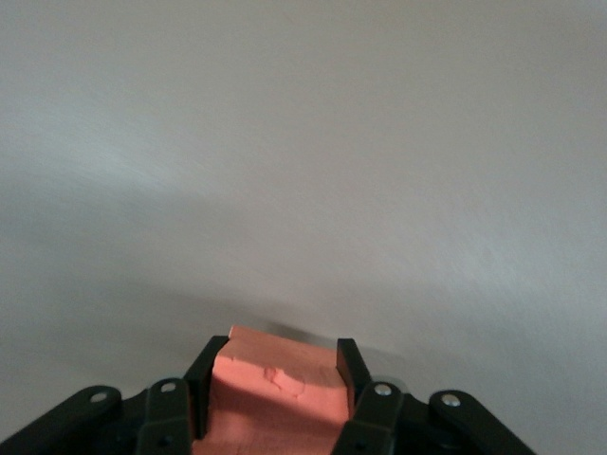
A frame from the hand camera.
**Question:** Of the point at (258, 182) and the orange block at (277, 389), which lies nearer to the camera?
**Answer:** orange block at (277, 389)

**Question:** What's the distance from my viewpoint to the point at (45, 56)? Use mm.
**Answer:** 226

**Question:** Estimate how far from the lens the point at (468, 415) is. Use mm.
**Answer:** 102

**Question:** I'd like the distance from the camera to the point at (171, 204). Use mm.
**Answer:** 225

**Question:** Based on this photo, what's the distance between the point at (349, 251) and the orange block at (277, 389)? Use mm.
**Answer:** 113

